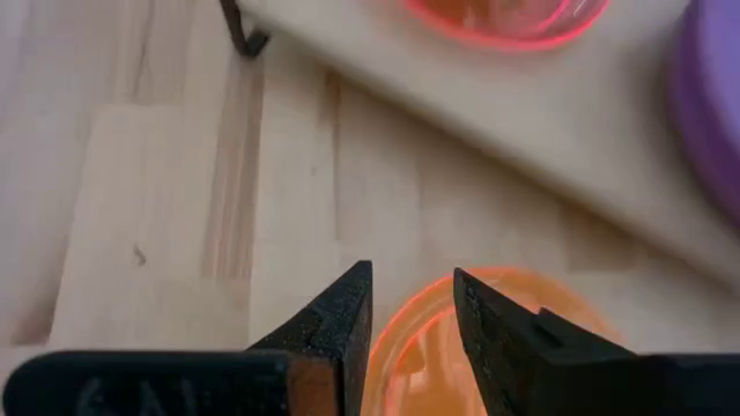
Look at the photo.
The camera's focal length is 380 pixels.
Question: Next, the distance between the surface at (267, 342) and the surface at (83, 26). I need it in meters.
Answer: About 0.260 m

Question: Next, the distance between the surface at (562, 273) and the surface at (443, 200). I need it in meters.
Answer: About 0.085 m

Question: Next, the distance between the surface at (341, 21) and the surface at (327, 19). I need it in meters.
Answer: About 0.007 m

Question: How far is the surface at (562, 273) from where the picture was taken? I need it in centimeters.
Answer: About 22.8 cm

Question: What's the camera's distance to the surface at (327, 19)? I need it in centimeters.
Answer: About 19.8 cm

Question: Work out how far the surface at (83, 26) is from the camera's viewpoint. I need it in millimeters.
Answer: About 224 mm

